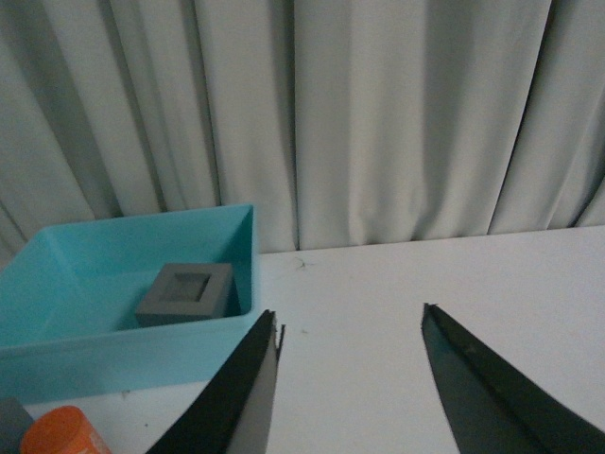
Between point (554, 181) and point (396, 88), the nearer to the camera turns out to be point (396, 88).
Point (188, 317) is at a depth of 16.0 inches.
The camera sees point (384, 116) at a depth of 19.7 inches.
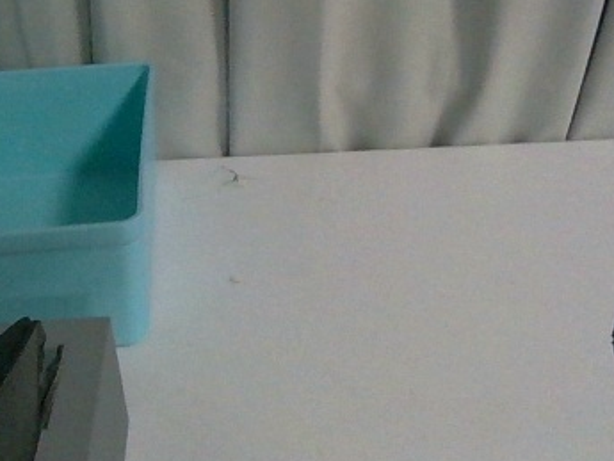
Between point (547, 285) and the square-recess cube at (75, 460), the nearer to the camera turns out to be the square-recess cube at (75, 460).
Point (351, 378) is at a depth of 17.5 inches.
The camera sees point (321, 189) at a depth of 23.9 inches.
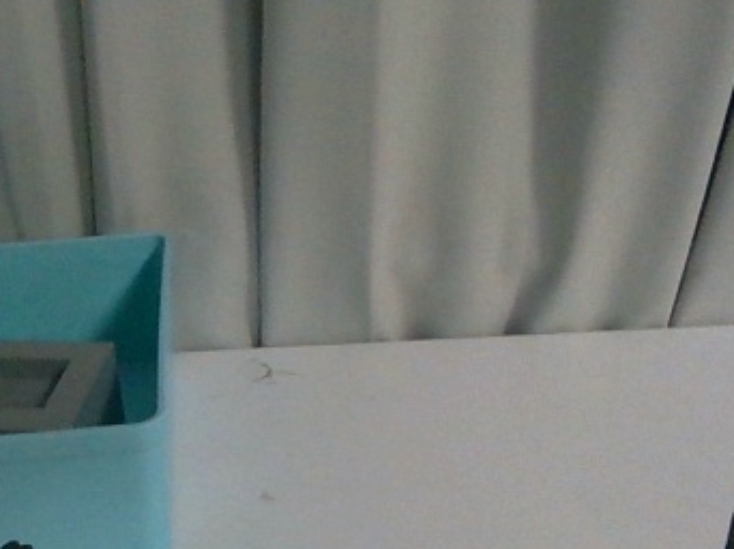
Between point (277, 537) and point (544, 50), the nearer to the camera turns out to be point (277, 537).
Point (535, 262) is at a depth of 26.0 inches.
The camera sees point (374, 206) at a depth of 23.2 inches.
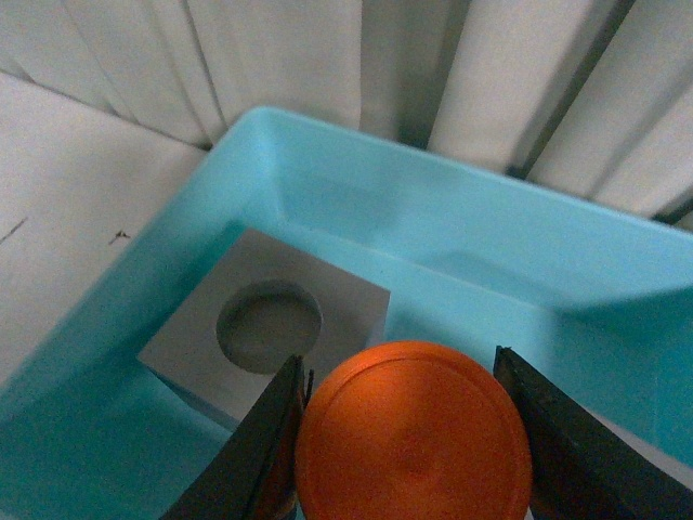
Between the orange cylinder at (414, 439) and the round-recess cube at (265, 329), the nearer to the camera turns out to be the orange cylinder.
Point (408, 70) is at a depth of 9.7 inches.
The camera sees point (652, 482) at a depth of 2.4 inches.
